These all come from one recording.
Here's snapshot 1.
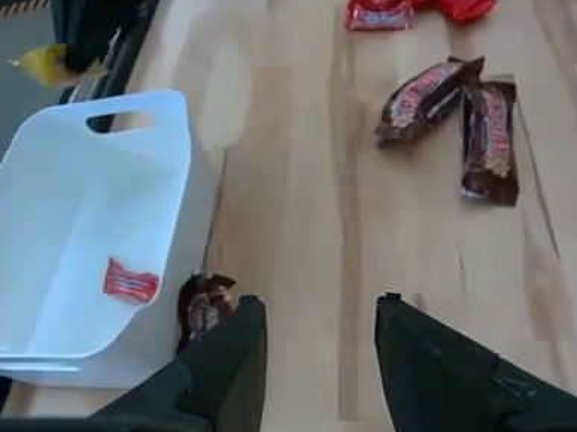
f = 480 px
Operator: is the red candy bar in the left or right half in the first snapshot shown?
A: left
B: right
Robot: A
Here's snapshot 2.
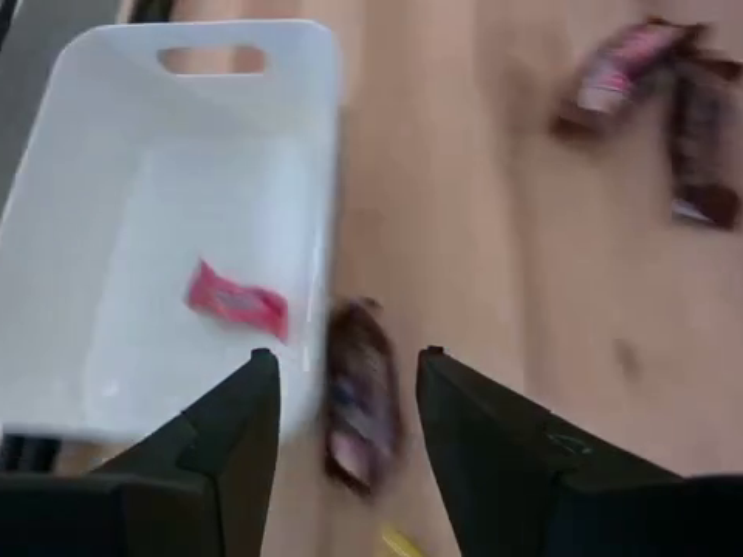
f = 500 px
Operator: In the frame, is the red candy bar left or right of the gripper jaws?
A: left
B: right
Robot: A
